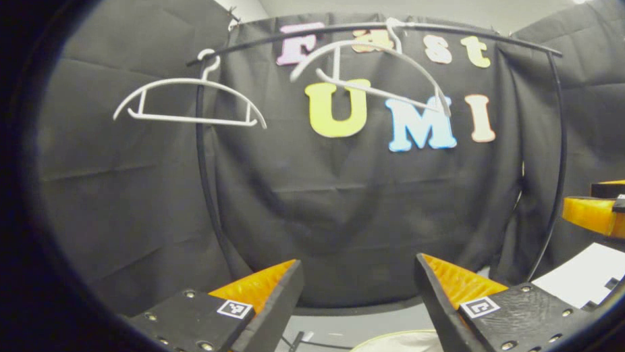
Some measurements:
Along the camera's viewing axis, the black rail near (x=501, y=38) is 240 mm out.
In camera coordinates, pixel (x=347, y=292) has a depth of 1132 mm.
The camera's distance to pixel (x=362, y=186) comes out to 1049 mm.
Measured from the camera, pixel (x=378, y=282) is 1096 mm away.
From where the picture was taken, pixel (x=252, y=21) is about 1086 mm away.
Relative to the camera, pixel (x=225, y=27) sits at a depth of 1058 mm.
